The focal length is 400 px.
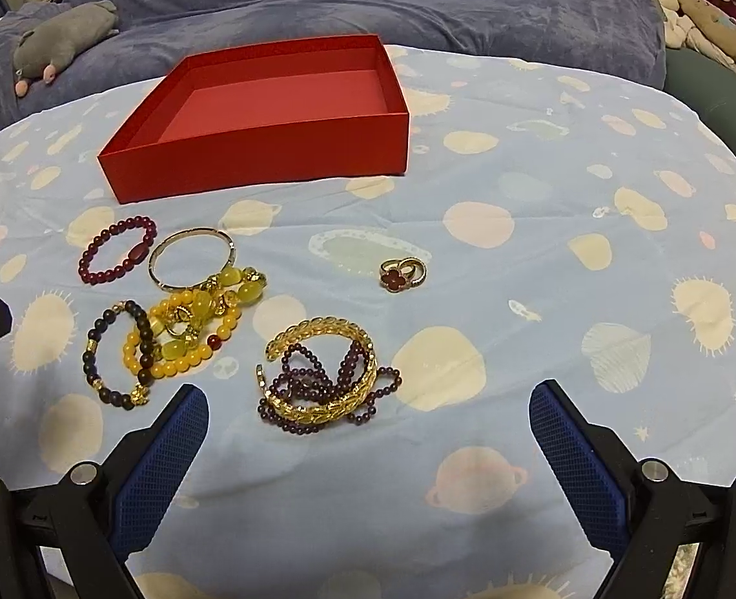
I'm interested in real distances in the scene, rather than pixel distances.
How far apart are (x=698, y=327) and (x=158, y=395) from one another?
32.2cm

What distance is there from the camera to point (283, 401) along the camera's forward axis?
6.91 inches

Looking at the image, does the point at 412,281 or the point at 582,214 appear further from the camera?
the point at 582,214

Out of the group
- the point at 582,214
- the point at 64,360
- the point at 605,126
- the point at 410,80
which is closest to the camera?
the point at 64,360

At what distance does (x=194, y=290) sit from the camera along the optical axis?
22.5 centimetres

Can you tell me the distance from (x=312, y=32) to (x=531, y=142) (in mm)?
727

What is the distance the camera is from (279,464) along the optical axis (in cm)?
16.2

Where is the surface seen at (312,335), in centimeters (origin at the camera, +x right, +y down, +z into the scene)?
(-2.8, 1.9, 20.5)

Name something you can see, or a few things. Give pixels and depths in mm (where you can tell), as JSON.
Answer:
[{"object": "thin gold bangle", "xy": [192, 257]}, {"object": "empty red box", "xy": [264, 126], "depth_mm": 247}, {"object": "dark red bead bracelet", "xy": [116, 249]}, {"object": "red ring", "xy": [402, 273]}]

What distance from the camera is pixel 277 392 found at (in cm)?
18.2

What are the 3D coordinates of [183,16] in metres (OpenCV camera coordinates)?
(-0.640, -0.957, 1.009)

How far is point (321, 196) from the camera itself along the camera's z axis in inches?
10.76

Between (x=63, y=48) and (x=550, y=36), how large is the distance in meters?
1.390

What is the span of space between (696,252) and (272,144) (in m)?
0.335

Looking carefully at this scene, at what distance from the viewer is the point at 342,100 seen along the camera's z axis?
376 mm

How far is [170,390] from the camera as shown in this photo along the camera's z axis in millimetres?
184

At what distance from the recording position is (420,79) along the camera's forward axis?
1.353 feet

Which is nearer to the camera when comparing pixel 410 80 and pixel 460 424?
pixel 460 424
